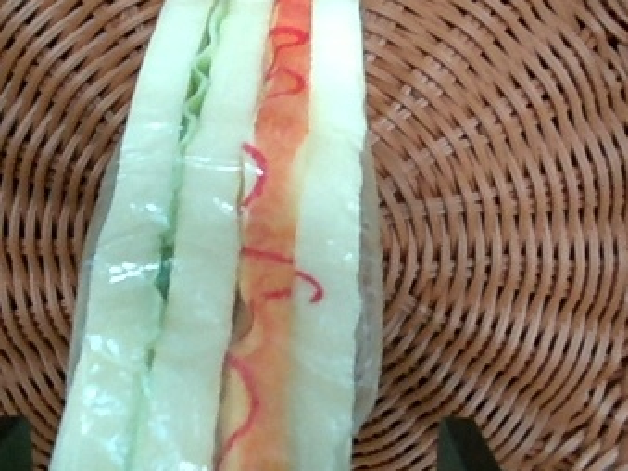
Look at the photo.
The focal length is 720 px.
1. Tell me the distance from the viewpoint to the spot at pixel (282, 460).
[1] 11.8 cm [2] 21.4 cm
[1]
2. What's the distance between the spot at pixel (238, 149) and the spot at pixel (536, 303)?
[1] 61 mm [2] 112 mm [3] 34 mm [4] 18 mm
[2]
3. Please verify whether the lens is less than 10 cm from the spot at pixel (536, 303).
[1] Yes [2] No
[2]
